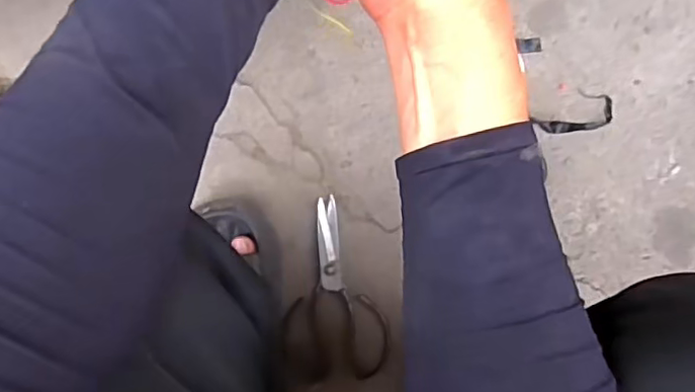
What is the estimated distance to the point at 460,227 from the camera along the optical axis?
25.9cm

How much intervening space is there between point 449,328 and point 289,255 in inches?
17.04

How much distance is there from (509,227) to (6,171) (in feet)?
0.62

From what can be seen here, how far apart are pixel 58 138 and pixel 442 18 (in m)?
0.16

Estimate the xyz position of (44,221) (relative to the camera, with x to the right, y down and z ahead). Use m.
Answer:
(-0.101, 0.008, 0.195)

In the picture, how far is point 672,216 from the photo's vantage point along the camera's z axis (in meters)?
0.67

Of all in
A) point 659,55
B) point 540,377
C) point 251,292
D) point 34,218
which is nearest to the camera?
point 34,218

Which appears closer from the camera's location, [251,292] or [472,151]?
[472,151]

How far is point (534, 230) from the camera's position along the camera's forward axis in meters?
0.26

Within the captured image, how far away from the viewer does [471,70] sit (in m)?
0.25

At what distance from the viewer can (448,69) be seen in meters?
0.26

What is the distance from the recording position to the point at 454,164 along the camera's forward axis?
10.20 inches

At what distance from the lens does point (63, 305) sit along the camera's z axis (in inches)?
7.84

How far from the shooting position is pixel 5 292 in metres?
0.19

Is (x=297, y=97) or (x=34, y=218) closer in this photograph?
(x=34, y=218)

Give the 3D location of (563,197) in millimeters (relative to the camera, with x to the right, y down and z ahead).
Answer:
(241, 0, 690)

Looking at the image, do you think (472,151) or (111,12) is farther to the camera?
(472,151)

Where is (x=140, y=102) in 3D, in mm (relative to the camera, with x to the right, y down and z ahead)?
(-73, -33, 207)

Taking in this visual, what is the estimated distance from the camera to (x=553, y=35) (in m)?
0.67

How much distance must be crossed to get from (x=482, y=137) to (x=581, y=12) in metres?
0.48

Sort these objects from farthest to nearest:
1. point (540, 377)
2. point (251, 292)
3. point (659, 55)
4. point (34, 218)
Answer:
1. point (659, 55)
2. point (251, 292)
3. point (540, 377)
4. point (34, 218)

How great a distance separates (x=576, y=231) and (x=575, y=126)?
0.12 m

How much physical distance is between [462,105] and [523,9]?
0.46 m
